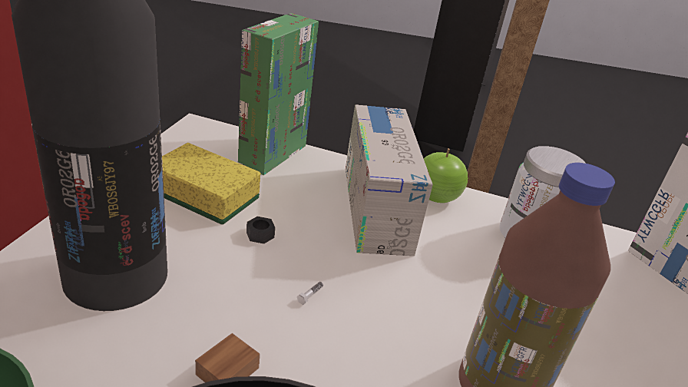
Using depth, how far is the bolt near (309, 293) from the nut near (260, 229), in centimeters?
~9.4cm
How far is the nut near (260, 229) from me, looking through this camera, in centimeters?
Roughly 57.3cm.
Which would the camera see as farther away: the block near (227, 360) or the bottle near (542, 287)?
Looks like the block.
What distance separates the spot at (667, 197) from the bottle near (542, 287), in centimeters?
I get 31.4cm.
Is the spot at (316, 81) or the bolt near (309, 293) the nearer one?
Pretty sure it's the bolt near (309, 293).
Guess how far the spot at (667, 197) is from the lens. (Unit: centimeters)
59.7cm from the camera.
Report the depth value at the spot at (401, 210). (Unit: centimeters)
I'd say 55.7cm.
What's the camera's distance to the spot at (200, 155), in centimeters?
63.7cm, roughly.
